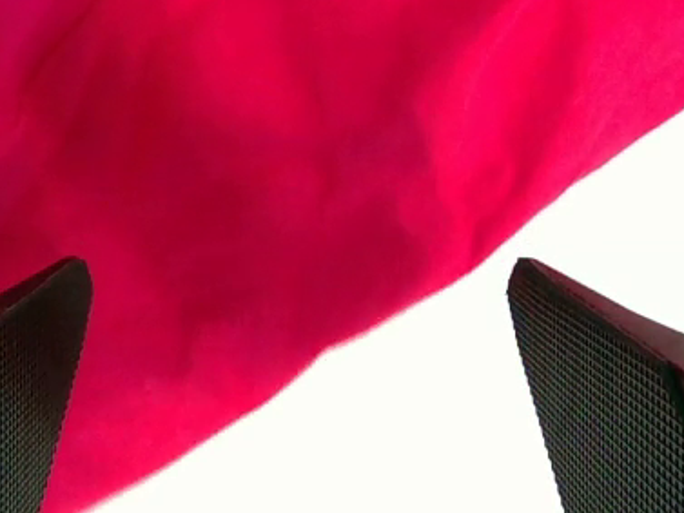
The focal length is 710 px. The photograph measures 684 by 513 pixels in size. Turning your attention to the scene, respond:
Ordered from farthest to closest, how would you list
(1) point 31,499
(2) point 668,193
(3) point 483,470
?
(3) point 483,470 → (2) point 668,193 → (1) point 31,499

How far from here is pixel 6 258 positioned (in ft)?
0.517

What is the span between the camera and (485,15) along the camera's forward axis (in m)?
0.154

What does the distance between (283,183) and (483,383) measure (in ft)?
0.284

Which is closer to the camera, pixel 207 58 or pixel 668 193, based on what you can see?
pixel 207 58

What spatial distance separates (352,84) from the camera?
0.160 meters

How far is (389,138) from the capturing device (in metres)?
0.164

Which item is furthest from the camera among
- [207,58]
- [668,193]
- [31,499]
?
[668,193]

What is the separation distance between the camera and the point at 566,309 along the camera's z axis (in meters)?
0.125

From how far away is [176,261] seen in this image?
0.166 meters

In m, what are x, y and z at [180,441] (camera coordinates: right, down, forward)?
(-0.040, 0.045, 0.179)

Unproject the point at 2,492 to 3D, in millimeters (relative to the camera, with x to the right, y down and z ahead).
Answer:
(-52, 36, 110)

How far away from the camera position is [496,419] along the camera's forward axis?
21.4 cm

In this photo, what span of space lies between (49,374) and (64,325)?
0.034 ft

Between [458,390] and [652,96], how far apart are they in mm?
95

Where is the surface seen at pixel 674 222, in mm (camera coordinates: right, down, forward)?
(93, -10, 202)

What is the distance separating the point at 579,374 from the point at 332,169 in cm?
7.4

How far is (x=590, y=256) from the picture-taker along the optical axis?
0.201 meters

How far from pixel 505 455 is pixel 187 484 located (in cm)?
9.3

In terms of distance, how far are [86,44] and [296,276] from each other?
72mm

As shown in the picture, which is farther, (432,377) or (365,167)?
(432,377)

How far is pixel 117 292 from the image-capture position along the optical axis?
165mm

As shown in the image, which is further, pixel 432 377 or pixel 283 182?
pixel 432 377
